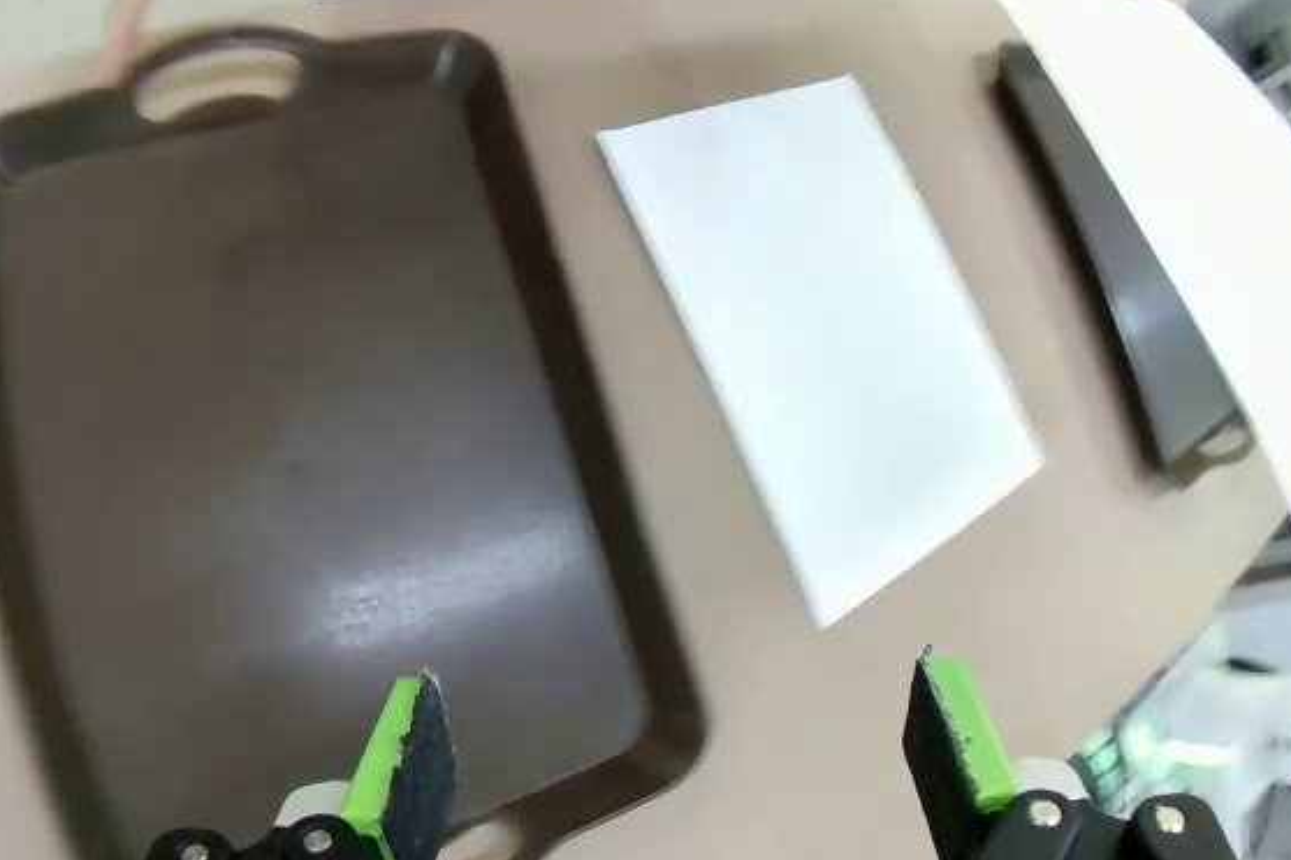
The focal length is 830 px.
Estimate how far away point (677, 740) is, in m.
0.378
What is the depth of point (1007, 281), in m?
0.572
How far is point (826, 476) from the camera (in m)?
0.465
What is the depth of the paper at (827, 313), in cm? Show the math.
Real size ≈ 30.1 cm
Endpoints: (732, 104), (933, 547)
Size in pixels = sqrt((933 - 732)^2 + (547 - 104)^2) = 486 px
Depth = focal length * real size / size in pixels = 830 * 30.1 / 486 = 51.4 cm
